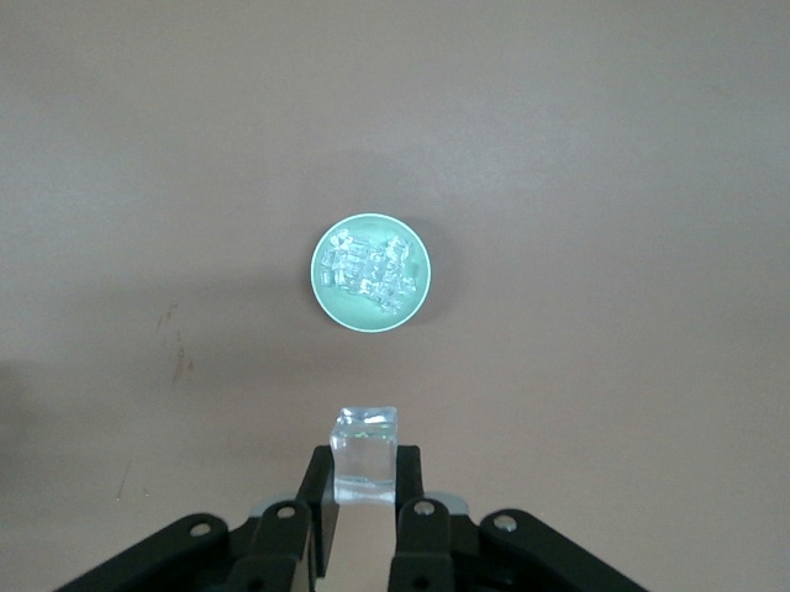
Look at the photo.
Comparing the green bowl at (354, 311) with the ice at (363, 438), the longer one in reality is the green bowl.
the depth move for the ice at (363, 438) to reach the green bowl at (354, 311), relative to the camera, is farther
Looking at the image, the green bowl at (354, 311) is positioned relative to the ice at (363, 438) in this vertical direction: up.
